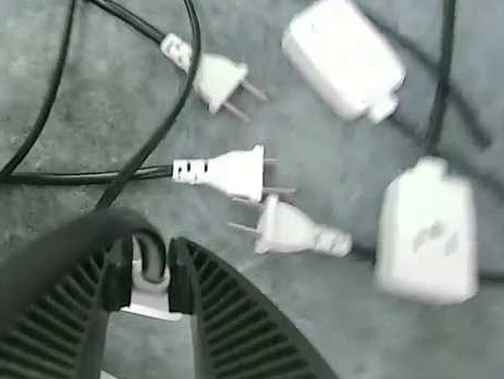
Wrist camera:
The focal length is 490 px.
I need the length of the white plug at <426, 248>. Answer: The real-world length of the white plug at <426, 248> comes to approximately 6.0 cm.
